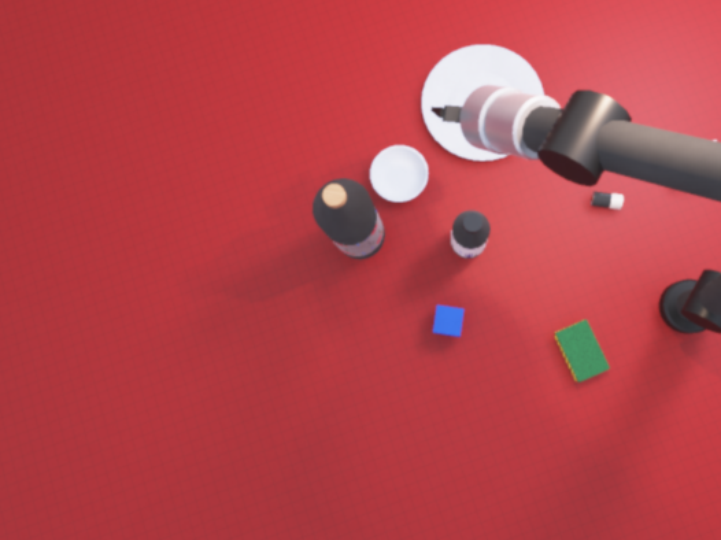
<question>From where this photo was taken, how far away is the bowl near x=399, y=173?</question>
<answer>123.2 centimetres.</answer>
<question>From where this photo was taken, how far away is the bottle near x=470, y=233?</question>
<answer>105.2 centimetres.</answer>
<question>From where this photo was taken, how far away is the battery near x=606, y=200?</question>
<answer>116.1 centimetres.</answer>
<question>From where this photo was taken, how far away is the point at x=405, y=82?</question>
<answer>125.7 centimetres.</answer>
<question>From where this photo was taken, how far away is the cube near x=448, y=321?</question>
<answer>114.7 centimetres.</answer>
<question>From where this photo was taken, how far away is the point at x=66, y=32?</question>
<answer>135.0 centimetres.</answer>
